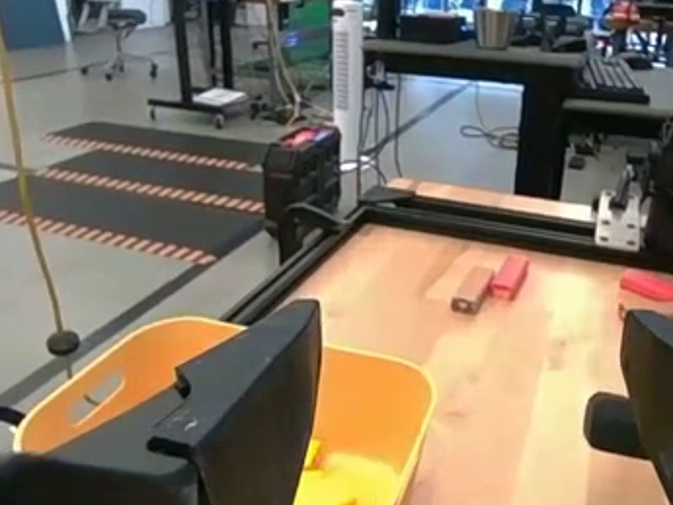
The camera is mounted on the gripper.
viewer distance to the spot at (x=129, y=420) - 6.9 centimeters
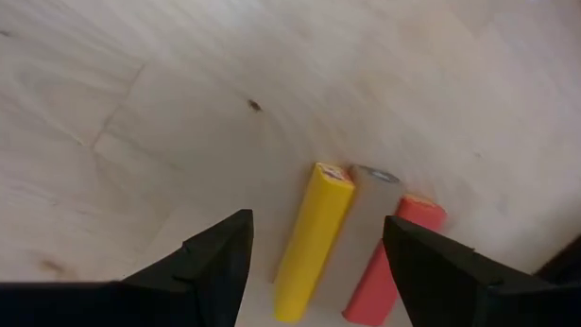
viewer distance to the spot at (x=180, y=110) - 13.2 centimeters
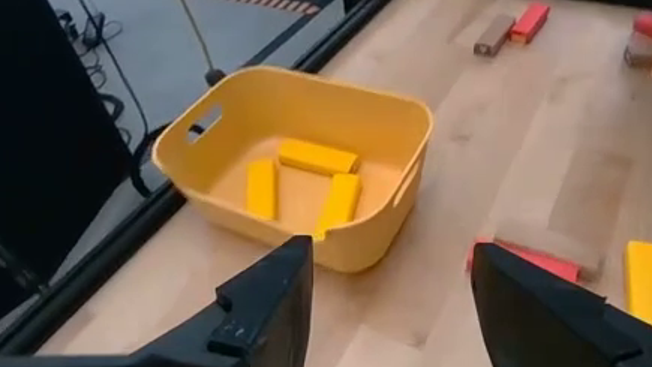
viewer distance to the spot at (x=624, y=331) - 6.4 centimeters
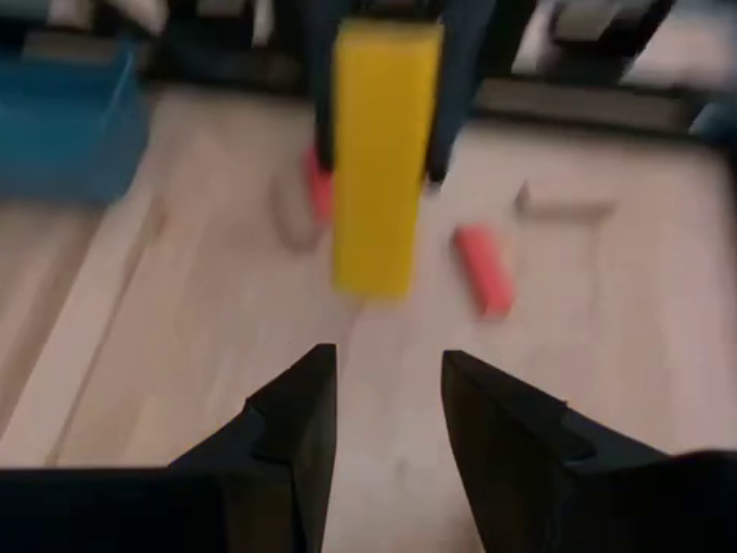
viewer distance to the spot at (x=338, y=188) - 14.3 centimeters
